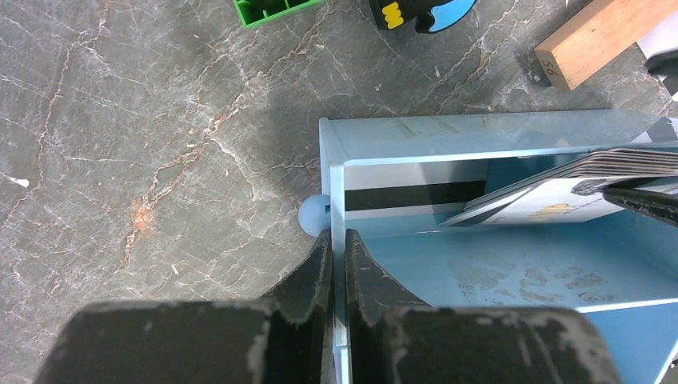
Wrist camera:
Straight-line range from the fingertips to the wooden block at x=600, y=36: 0.149 m.
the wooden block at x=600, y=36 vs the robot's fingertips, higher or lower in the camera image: Higher.
